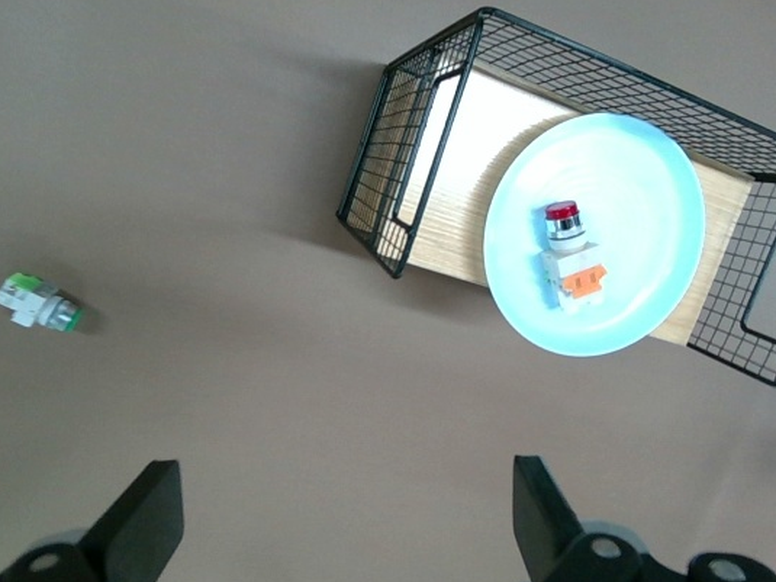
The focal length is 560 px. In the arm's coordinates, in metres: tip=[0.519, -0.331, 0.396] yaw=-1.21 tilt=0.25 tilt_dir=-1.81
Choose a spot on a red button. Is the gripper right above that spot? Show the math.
Red button: at (560, 211)
Spot straight below the gripper: (290, 232)
Offset right in the picture ≈ 0.184 m
Offset up in the picture ≈ 0.037 m
Picture right, in the arm's axes = (cos(yaw), sin(yaw)) = (cos(-1.21), sin(-1.21)) = (0.353, -0.936)
Picture up, in the arm's axes = (-sin(yaw), cos(yaw)) = (0.936, 0.353)
Move = offset right · picture right + offset up · picture up = 0.184 · (0.353, -0.936) + 0.037 · (0.936, 0.353) = (0.100, -0.159) m
Target = tip + move = (0.519, -0.331) + (0.100, -0.159) = (0.619, -0.490) m
Length of the move = √(0.100² + (-0.159)²) = 0.188 m
Lined up (within 0.02 m)? 0.188 ≥ 0.02, so no
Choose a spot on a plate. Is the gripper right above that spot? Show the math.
Plate: at (628, 174)
Spot straight below the gripper: (290, 232)
Offset right in the picture ≈ 0.250 m
Offset up in the picture ≈ 0.060 m
Picture right, in the arm's axes = (cos(yaw), sin(yaw)) = (cos(-1.21), sin(-1.21)) = (0.353, -0.936)
Picture up, in the arm's axes = (-sin(yaw), cos(yaw)) = (0.936, 0.353)
Move = offset right · picture right + offset up · picture up = 0.250 · (0.353, -0.936) + 0.060 · (0.936, 0.353) = (0.144, -0.213) m
Target = tip + move = (0.519, -0.331) + (0.144, -0.213) = (0.663, -0.544) m
Length of the move = √(0.144² + (-0.213)²) = 0.257 m
Lined up (within 0.02 m)? 0.257 ≥ 0.02, so no
